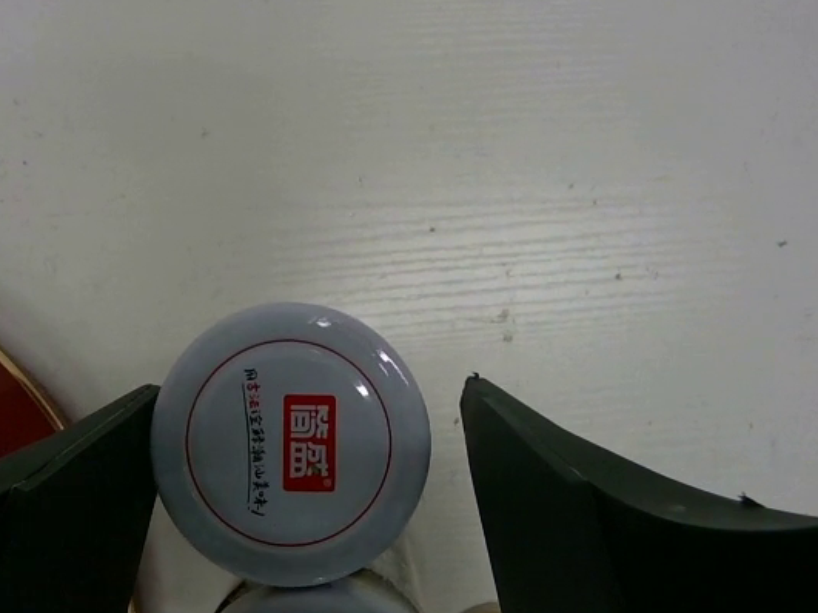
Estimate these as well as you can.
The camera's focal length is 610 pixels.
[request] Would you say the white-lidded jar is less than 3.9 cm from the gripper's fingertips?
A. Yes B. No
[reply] A.
